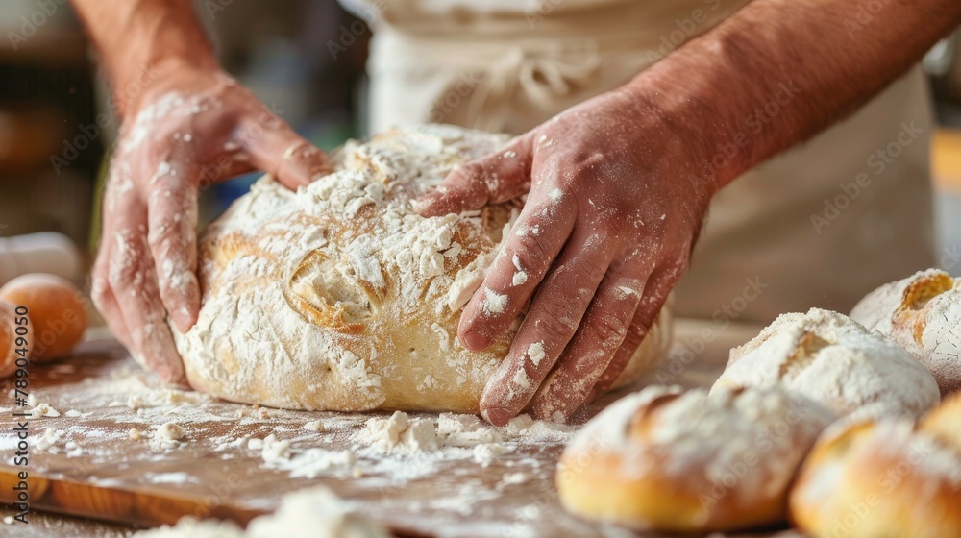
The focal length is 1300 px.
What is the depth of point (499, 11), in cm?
90.9
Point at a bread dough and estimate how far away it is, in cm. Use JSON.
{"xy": [355, 287], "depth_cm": 68.2}
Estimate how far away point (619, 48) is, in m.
0.92
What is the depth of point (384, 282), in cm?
68.0
